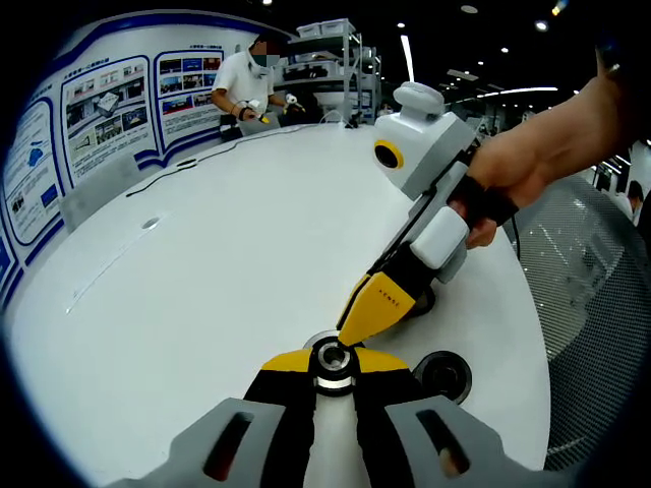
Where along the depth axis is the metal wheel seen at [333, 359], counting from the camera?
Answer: About 123 mm
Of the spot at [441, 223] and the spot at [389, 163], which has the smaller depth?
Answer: The spot at [441, 223]
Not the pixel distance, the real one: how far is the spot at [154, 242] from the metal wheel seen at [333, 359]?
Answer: About 318 mm
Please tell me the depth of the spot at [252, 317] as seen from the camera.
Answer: About 164 mm
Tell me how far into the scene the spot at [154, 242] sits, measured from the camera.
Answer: About 256 mm
